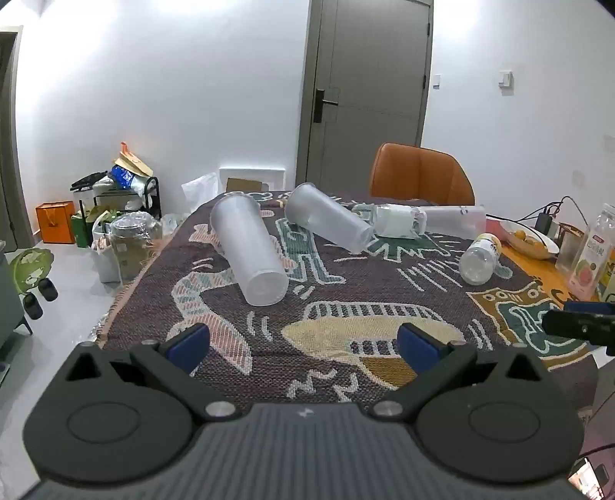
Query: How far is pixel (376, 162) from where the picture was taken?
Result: Roughly 95.1 cm
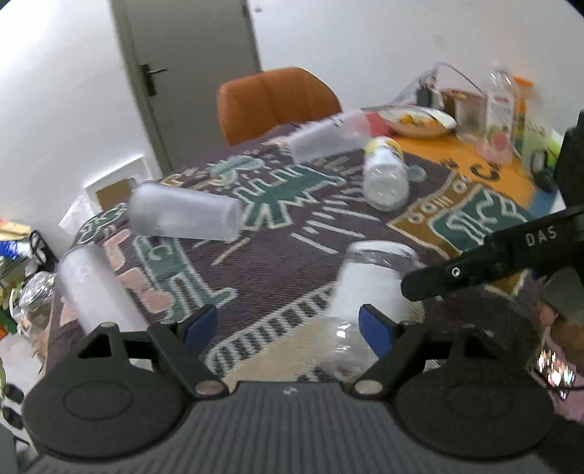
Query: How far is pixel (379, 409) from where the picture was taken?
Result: Roughly 5.0 cm
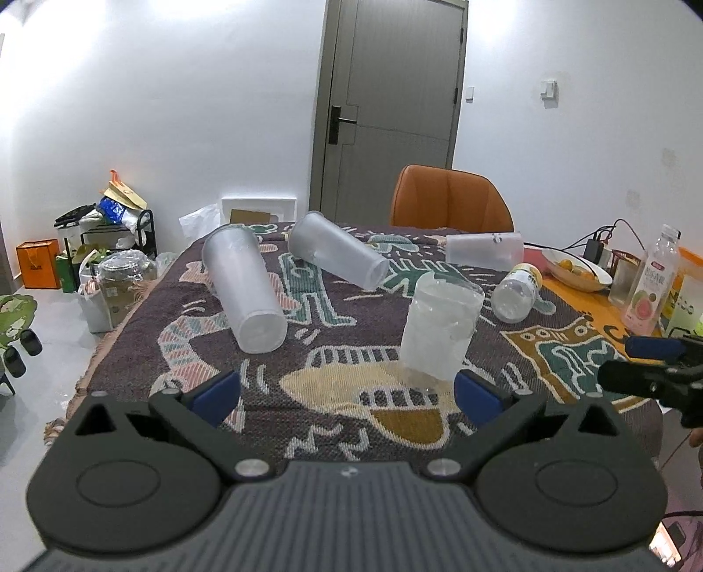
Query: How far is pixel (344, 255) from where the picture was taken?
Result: Roughly 46.9 cm
